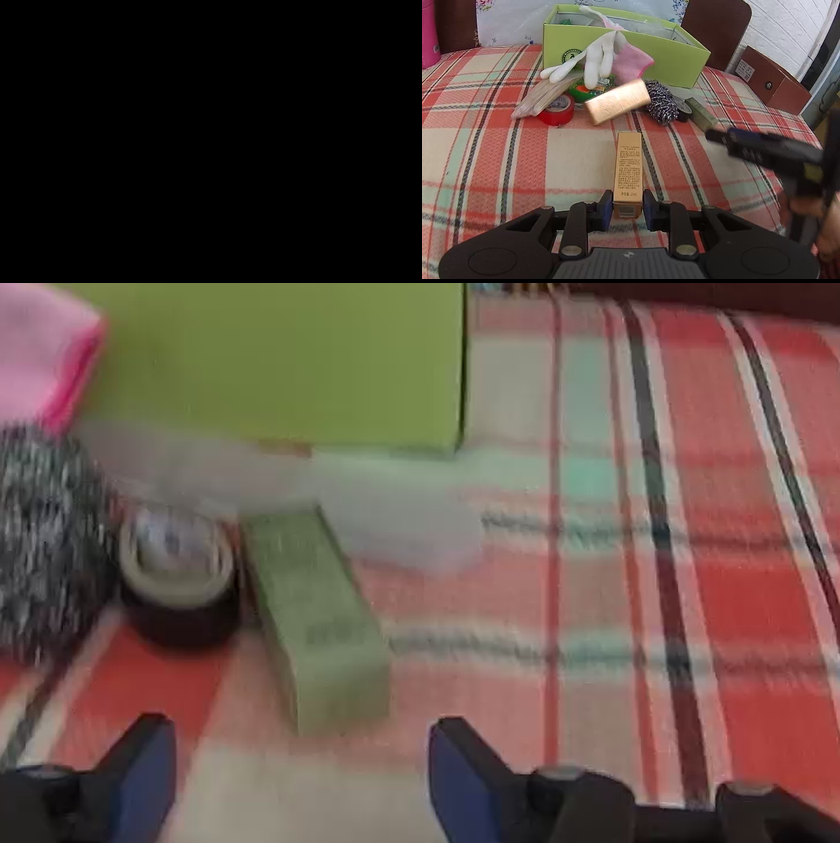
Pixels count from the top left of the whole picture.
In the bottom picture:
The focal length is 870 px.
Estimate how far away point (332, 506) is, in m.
0.254
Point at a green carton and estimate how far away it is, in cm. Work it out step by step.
Position in the image: (315, 625)
Endpoints: (262, 635), (366, 602)
Size in pixels = √((366 - 262)² + (635 - 602)²) = 109 px
True size ≈ 2.5 cm
Depth = focal length · true size / size in pixels = 870 · 2.5 / 109 = 20.0 cm
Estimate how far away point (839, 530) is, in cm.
23.3
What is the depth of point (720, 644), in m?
0.205
